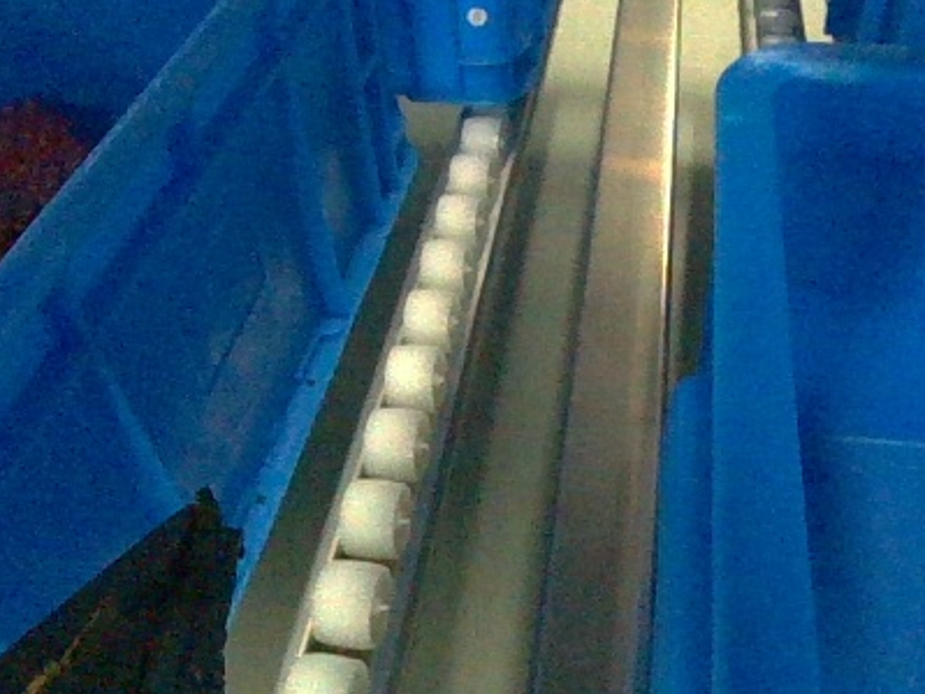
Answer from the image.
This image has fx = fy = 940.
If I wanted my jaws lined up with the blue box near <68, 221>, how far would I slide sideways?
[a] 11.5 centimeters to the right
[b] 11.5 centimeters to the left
[b] 11.5 centimeters to the left
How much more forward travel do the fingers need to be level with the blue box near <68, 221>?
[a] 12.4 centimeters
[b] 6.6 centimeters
[a] 12.4 centimeters
